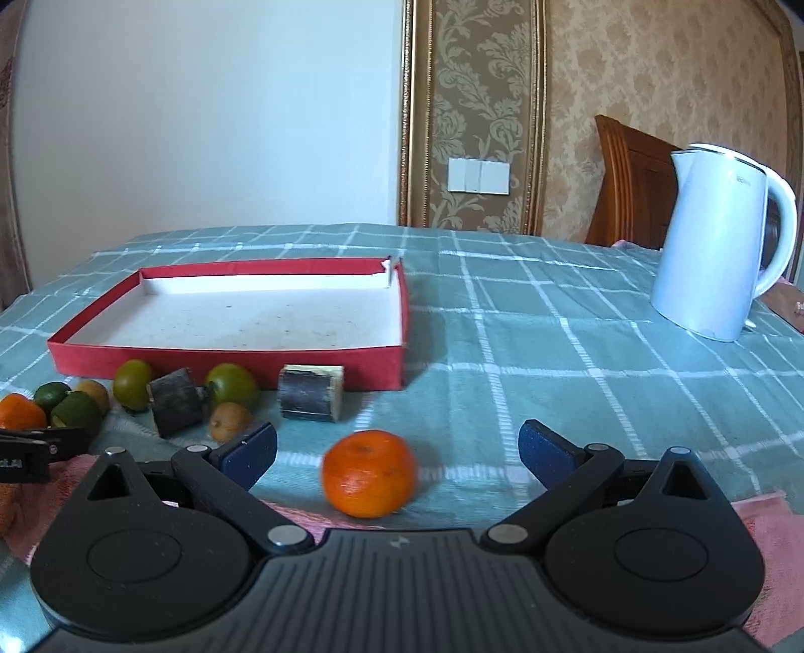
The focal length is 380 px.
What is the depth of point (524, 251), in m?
0.59
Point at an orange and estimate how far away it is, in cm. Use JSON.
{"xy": [370, 472], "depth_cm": 15.2}
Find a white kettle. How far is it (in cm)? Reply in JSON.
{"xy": [707, 284], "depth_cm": 33.1}
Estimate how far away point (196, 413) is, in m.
0.20
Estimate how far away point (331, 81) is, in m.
0.79
